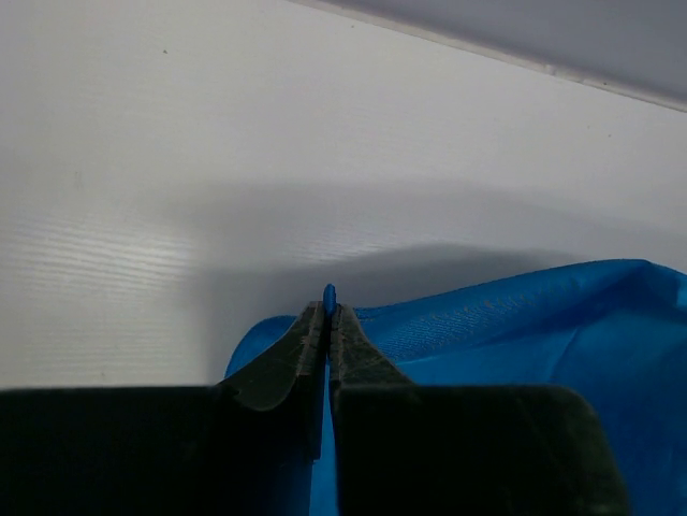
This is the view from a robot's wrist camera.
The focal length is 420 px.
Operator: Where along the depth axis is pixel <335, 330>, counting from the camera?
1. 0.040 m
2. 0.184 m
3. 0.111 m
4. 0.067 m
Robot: 3. 0.111 m
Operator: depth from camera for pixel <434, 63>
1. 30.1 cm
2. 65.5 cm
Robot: 1. 30.1 cm
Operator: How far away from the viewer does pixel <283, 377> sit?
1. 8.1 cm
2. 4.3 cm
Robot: 1. 8.1 cm
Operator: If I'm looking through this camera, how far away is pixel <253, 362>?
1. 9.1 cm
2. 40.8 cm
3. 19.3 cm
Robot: 1. 9.1 cm
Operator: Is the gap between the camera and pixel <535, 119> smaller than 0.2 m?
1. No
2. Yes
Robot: 1. No
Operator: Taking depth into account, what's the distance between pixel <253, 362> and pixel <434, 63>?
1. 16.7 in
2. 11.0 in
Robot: 2. 11.0 in
